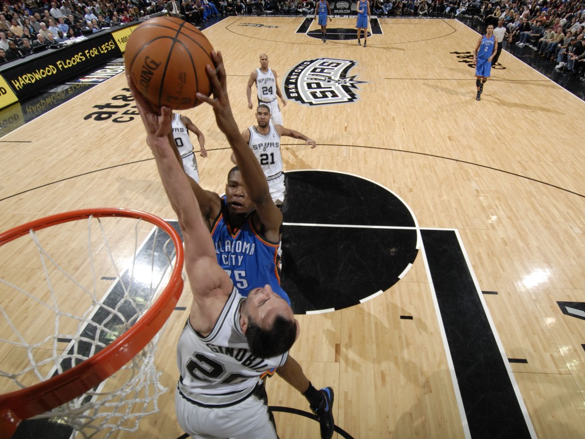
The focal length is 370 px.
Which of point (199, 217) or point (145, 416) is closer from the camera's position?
point (199, 217)

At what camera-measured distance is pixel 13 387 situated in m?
3.52

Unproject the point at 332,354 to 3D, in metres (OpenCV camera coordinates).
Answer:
(0.40, 1.35, 3.71)

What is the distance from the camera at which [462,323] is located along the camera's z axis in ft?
13.0

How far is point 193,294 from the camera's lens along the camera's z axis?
5.93 feet

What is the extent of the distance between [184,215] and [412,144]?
22.5 feet

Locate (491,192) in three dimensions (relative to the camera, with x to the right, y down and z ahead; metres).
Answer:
(3.27, -0.45, 6.12)

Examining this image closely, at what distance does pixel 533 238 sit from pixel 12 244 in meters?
7.30

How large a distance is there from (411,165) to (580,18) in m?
11.3

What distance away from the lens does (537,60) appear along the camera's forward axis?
43.4ft

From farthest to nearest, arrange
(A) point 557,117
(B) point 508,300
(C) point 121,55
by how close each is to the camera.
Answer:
(C) point 121,55
(A) point 557,117
(B) point 508,300

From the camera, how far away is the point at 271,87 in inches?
294

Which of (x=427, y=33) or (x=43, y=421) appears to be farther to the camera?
(x=427, y=33)

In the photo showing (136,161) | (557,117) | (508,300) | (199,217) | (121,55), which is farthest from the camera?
(121,55)

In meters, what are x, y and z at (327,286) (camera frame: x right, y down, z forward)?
(0.41, 0.80, 4.43)

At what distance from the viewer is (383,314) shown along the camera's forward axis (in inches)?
162

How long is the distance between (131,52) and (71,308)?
3.44 metres

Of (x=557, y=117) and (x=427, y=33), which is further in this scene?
(x=427, y=33)

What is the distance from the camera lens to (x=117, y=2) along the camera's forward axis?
18.7 meters

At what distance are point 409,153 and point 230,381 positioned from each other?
6355mm

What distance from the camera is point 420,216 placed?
556 centimetres

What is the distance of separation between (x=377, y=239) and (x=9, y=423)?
14.2ft

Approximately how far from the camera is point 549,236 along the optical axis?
5.19 meters
